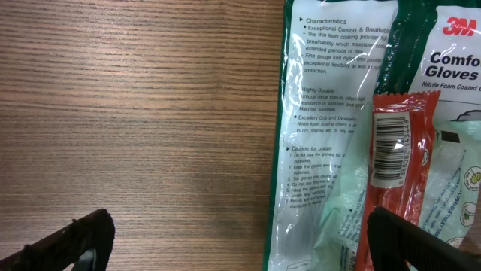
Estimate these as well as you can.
- If you kept only the pixel columns with index below width / 2, would the package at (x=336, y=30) still be visible?
= no
- If this image were projected onto a see-through screen, is the package on the left or right for viewers on the projector's side?
= right
- If the photo were rotated 90 degrees clockwise, which would be further right: the red pack or the package?
= the package
